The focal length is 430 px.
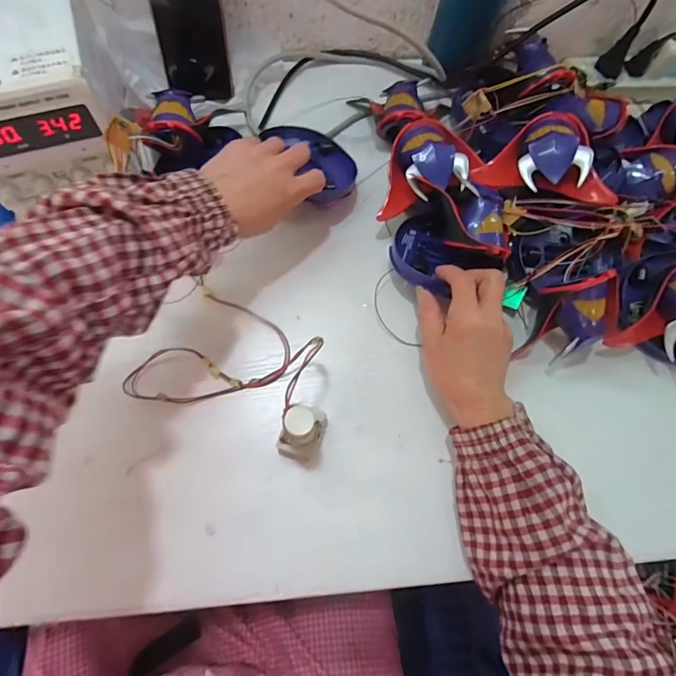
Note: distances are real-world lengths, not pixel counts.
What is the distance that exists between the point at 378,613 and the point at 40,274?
527 millimetres

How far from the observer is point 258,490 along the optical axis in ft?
1.26

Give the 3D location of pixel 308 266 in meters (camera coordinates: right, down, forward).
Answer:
(-0.033, -0.078, 0.460)

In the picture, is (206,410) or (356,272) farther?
(356,272)

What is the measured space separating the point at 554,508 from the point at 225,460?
0.26 m

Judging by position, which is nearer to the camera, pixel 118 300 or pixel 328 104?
pixel 118 300

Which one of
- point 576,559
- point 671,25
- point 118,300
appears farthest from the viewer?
point 671,25

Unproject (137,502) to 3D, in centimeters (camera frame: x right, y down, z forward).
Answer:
(-17.1, 13.9, 37.1)

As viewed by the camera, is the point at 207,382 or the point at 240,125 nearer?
the point at 207,382

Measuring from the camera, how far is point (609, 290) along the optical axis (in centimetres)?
38.6

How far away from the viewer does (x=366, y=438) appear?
15.84 inches

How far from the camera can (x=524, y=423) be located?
35.8 centimetres

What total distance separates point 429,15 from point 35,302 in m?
0.54

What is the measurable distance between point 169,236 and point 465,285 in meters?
0.24

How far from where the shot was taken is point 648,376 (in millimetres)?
449

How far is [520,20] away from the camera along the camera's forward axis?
0.48 metres

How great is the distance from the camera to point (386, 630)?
0.54m

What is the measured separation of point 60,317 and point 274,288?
249mm

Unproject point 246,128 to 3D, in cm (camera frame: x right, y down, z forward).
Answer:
(-10.9, -24.7, 48.7)

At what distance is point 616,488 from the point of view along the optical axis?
515 mm

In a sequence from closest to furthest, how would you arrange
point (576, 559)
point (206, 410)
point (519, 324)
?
point (576, 559) → point (206, 410) → point (519, 324)

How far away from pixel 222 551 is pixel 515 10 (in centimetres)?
64.5

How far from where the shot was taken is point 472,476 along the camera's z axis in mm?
358
